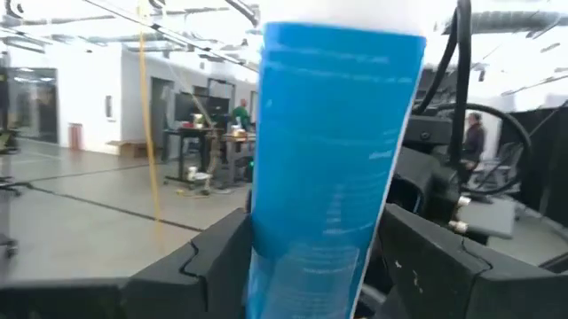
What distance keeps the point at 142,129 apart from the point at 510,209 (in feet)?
20.036

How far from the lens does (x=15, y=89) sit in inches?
204.97

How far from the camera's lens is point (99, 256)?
228.8 cm

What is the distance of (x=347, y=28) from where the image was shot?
0.064 metres

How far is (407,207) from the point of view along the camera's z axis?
164 millimetres

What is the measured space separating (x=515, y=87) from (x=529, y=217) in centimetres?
221.6

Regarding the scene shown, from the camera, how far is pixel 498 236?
89.6 centimetres

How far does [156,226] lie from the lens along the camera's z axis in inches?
116.94

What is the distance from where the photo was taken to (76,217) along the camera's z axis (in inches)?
117.79

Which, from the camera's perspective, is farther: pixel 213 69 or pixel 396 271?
pixel 213 69

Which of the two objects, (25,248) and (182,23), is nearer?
(25,248)

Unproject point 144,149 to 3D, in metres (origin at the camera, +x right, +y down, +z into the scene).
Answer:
(-2.892, -0.266, 5.820)

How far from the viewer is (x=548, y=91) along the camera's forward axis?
4.438m

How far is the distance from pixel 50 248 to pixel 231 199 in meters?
2.096

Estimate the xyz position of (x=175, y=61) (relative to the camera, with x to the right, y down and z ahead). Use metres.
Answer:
(-2.095, -1.904, 5.392)

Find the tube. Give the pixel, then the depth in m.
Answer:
(328, 159), 0.075 m

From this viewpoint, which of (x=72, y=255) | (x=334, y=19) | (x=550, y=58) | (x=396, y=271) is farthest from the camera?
(x=550, y=58)
